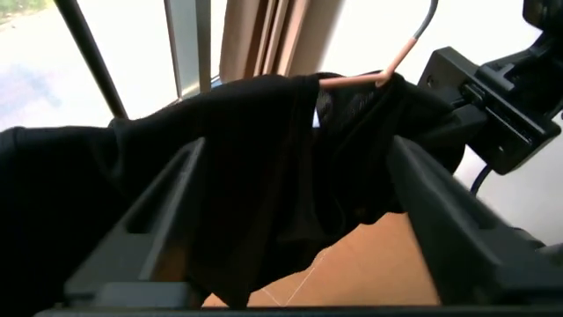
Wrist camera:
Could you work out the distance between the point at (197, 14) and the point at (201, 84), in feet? 1.1 ft.
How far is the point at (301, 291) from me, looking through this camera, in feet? 3.9 ft.
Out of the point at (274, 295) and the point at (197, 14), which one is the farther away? The point at (274, 295).
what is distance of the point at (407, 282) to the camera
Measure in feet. 4.2 ft.
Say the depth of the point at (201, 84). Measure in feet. 4.2 ft.
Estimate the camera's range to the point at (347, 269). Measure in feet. 4.2 ft.
